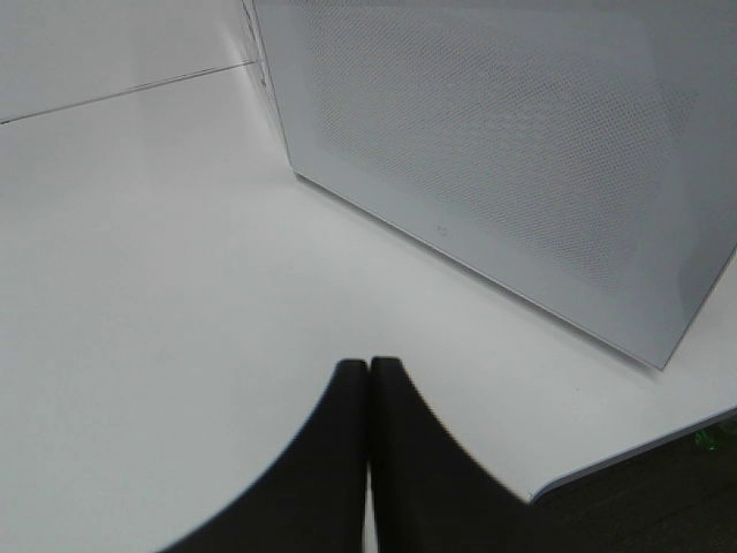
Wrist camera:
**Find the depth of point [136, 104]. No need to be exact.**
Approx. 65 centimetres.

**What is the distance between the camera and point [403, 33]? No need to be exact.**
Approx. 34 centimetres.

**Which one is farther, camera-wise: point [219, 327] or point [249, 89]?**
Point [249, 89].

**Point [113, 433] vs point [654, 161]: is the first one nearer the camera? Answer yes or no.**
No.

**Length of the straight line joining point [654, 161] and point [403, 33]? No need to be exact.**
Approx. 16 centimetres.

